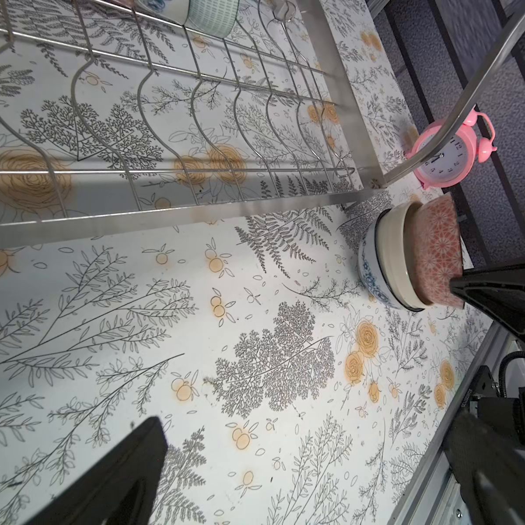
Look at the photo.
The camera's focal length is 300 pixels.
With respect to the gripper, is the blue-and-white bowl located at (372, 278) located on the left or on the right? right
With respect to the gripper, is the pink patterned bowl located at (437, 245) located on the left or on the right? right
Measured only along the gripper's pointing direction, how far away from the fingertips is the blue-and-white bowl located at (372, 278)? 9 inches
Depth of the pink patterned bowl located at (437, 245) from the viewer? 11 inches
